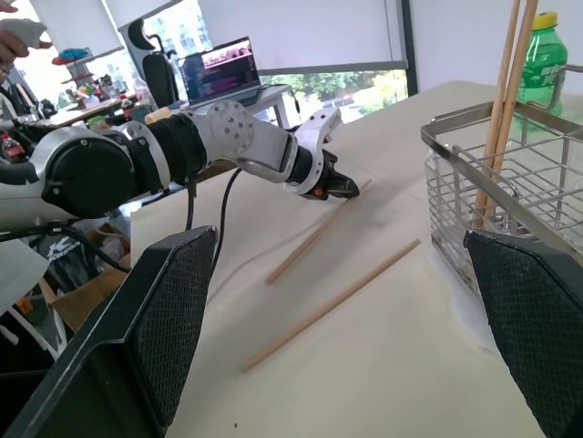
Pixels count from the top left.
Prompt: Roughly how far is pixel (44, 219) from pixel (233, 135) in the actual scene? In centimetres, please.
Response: about 18.5 centimeters

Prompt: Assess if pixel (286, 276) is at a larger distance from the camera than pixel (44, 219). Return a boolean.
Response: true

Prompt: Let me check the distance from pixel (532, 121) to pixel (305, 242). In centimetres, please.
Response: about 26.4 centimeters

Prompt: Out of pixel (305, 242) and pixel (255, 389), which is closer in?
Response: pixel (255, 389)

